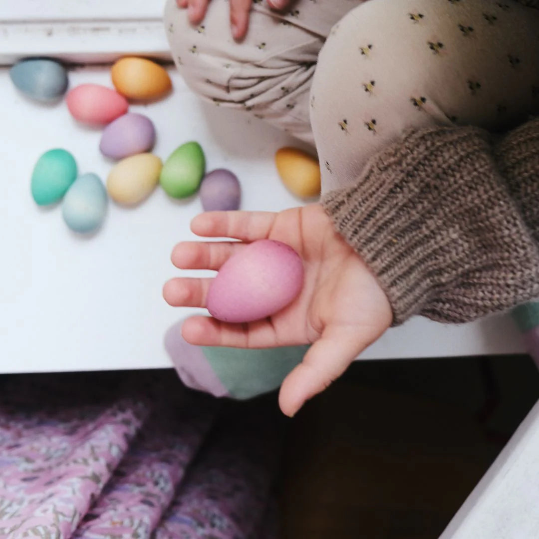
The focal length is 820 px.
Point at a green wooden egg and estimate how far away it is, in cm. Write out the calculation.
Position in the image: (183, 170)
Endpoints: (171, 196), (196, 142)
Size in pixels = √((196 − 171)² + (196 − 142)²) = 60 px
Physical size ≈ 4.3 cm
Depth = focal length × physical size / size in pixels = 820 × 4.3 / 60 = 58.8 cm
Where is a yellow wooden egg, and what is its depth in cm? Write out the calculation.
Position in the image: (140, 79)
Endpoints: (112, 71), (171, 87)
Size in pixels = √((171 − 112)² + (87 − 71)²) = 61 px
Physical size ≈ 4.7 cm
Depth = focal length × physical size / size in pixels = 820 × 4.7 / 61 = 63.2 cm
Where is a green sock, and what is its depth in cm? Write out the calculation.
Position in the image: (230, 366)
Endpoints: (170, 357), (288, 372)
Size in pixels = √((288 − 170)² + (372 − 357)²) = 119 px
Physical size ≈ 8.3 cm
Depth = focal length × physical size / size in pixels = 820 × 8.3 / 119 = 57.2 cm
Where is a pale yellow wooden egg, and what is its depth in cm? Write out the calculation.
Position in the image: (134, 178)
Endpoints: (111, 197), (158, 157)
Size in pixels = √((158 − 111)² + (197 − 157)²) = 62 px
Physical size ≈ 4.5 cm
Depth = focal length × physical size / size in pixels = 820 × 4.5 / 62 = 59.5 cm
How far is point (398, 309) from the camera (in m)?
0.458
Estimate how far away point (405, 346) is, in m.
0.568
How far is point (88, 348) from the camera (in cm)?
57.3
